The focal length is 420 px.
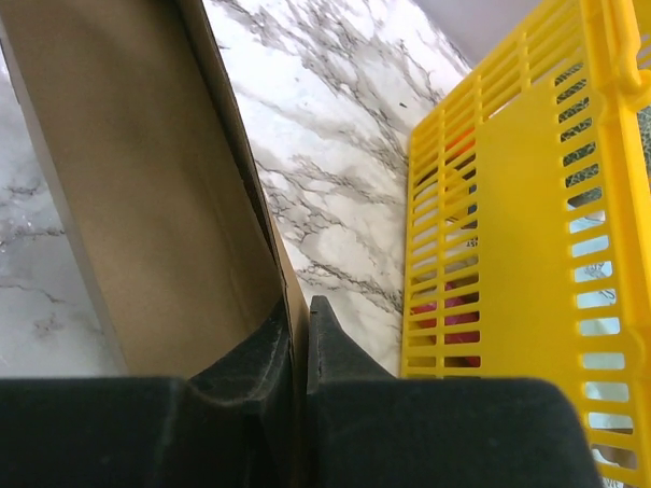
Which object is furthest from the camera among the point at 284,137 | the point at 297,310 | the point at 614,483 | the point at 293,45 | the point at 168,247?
the point at 293,45

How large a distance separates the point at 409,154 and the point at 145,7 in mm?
346

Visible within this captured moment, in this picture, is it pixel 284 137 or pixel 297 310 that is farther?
pixel 284 137

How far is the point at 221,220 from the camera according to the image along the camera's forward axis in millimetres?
166

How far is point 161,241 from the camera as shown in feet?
0.541

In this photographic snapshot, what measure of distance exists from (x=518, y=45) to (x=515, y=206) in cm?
13.8

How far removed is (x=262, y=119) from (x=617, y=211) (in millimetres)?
292

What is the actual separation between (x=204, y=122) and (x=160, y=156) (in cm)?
2.2

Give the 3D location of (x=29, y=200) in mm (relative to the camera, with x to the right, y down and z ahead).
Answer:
(-202, -29, 284)

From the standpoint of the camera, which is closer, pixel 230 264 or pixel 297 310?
pixel 297 310

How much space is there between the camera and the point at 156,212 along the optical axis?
16.3 cm

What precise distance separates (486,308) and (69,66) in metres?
0.283

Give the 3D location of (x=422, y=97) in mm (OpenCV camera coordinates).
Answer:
(119, -179, 520)

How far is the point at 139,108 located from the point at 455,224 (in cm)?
27.3

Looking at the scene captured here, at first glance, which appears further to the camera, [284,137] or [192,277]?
[284,137]

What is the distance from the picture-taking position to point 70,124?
0.524 feet

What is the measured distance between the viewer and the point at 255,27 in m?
0.420

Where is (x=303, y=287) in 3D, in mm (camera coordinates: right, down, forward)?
(-19, 38, 372)

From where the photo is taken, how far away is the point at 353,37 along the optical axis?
19.15 inches

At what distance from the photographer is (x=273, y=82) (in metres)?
0.412

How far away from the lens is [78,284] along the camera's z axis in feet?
0.939

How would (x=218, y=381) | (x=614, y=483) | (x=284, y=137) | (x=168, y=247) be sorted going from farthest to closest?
(x=284, y=137) > (x=614, y=483) > (x=168, y=247) > (x=218, y=381)

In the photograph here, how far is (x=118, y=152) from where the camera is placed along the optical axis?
0.161 m
